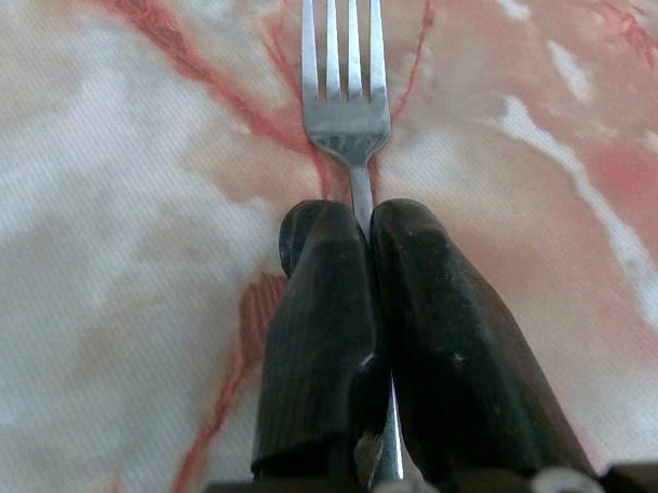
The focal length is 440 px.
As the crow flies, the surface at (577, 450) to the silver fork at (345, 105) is 0.097 m.
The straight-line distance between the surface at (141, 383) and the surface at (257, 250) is 0.038 m.
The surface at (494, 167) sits 0.118 m from the camera.
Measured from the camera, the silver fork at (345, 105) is 0.123 m away.
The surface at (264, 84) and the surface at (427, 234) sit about 0.068 m from each other.
